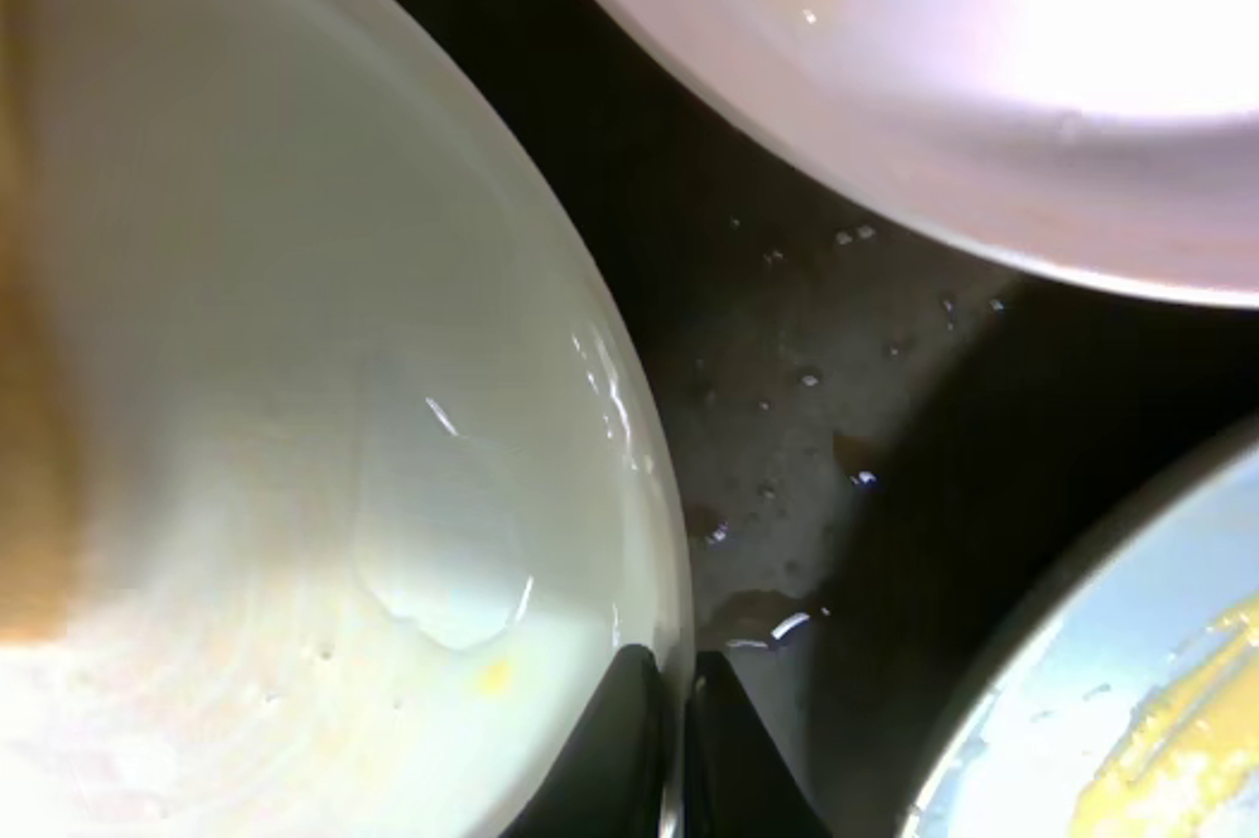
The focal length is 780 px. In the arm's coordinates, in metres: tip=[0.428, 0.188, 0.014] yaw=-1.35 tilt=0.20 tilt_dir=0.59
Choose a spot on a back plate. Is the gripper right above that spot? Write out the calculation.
Back plate: at (1063, 120)
Where the gripper would land: (679, 625)
Error right in the image: about 0.044 m
Error up in the image: about 0.067 m
Image right, in the arm's axes = (cos(yaw), sin(yaw)) = (cos(-1.35), sin(-1.35)) = (0.219, -0.976)
Image up, in the arm's axes = (-sin(yaw), cos(yaw)) = (0.976, 0.219)
Move = error right * image right + error up * image up = 0.044 * (0.219, -0.976) + 0.067 * (0.976, 0.219) = (0.075, -0.028) m
New position = tip + move = (0.428, 0.188) + (0.075, -0.028) = (0.503, 0.160) m
Distance to move = sqrt(0.075^2 + (-0.028)^2) = 0.080 m
Lined up (within 0.02 m)? 0.080 >= 0.02, so no
